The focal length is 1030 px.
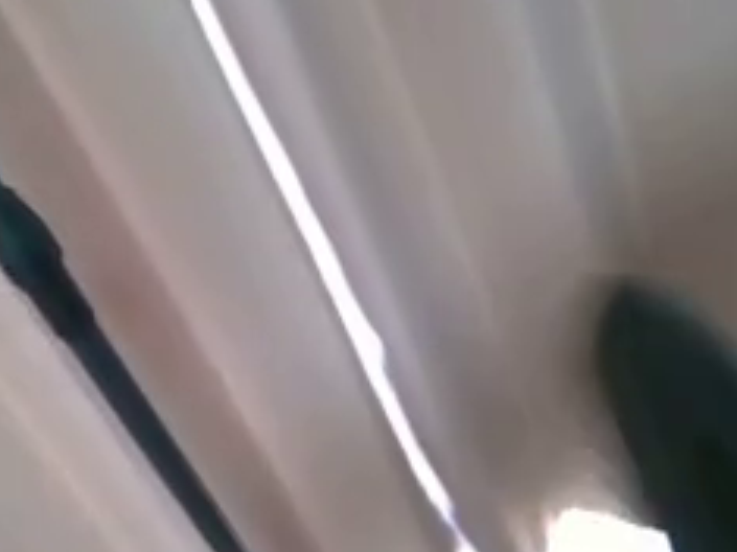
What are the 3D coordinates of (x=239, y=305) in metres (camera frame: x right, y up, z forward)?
(-0.110, -0.024, 0.867)

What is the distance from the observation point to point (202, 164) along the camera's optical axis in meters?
0.77

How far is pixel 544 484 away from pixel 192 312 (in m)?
0.46

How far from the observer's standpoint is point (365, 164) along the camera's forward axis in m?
0.80

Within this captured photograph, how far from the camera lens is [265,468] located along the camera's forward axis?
1.02 m

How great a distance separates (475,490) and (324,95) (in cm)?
47.8

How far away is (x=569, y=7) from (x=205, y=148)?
279 mm

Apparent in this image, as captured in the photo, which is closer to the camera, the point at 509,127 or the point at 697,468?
the point at 697,468

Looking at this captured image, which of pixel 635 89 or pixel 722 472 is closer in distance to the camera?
pixel 722 472

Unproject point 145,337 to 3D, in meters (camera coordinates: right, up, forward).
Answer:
(-0.190, -0.050, 0.865)

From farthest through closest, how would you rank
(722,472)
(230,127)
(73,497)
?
(73,497) → (230,127) → (722,472)

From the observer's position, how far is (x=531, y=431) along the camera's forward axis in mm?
1070

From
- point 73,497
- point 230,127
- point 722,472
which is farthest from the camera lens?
point 73,497

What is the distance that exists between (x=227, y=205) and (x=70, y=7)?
0.19 metres

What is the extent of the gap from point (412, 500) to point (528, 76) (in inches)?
16.83

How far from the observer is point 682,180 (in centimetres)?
92.0

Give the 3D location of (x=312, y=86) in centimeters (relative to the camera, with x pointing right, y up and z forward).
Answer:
(-4.2, 13.0, 73.1)

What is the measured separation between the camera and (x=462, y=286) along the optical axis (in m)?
0.93

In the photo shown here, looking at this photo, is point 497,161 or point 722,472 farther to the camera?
point 497,161

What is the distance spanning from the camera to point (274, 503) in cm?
104.8

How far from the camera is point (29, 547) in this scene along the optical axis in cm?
91.3

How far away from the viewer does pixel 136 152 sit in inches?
30.10
